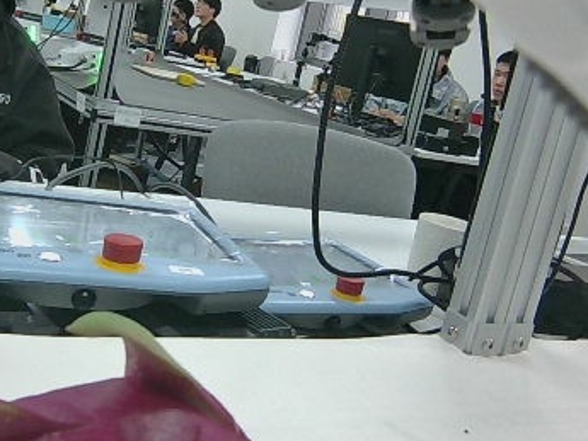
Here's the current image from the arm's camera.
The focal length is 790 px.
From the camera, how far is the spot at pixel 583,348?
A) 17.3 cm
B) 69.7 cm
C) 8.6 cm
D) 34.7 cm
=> B
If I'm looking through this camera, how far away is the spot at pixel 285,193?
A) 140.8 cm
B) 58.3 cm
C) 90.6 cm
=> A
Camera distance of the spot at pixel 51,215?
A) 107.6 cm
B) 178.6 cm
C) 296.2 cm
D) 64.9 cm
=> D
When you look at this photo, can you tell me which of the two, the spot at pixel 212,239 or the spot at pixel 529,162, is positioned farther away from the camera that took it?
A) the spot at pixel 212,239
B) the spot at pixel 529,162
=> A
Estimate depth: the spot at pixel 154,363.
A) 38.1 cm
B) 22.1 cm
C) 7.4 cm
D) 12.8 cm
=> B
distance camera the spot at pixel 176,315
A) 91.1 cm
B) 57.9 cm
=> B
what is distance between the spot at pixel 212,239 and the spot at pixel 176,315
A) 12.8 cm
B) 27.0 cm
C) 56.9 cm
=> A
